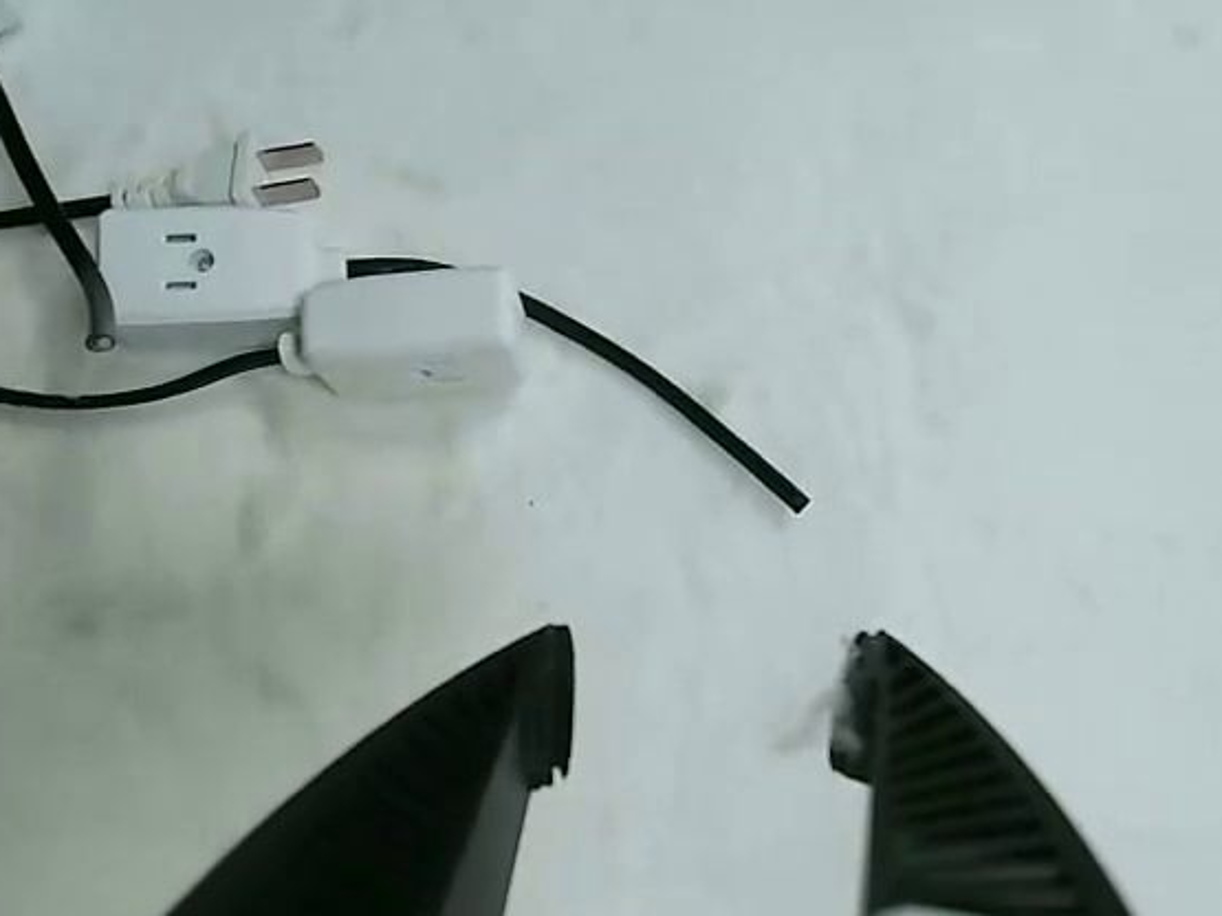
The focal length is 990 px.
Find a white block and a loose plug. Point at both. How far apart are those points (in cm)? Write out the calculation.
White block: pixel (412, 337), depth ≈ 21.9 cm
Loose plug: pixel (249, 168), depth ≈ 23.3 cm
Gap in the image plane ≈ 5.8 cm
Depth gap = 23.3 - 21.9 = 1.4 cm
Total distance = √(gap in the image plane² + depth gap²) = √(5.8² + 1.4²) = 6.0 cm
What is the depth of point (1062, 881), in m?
0.09
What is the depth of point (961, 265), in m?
0.25
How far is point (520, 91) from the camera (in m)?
0.26
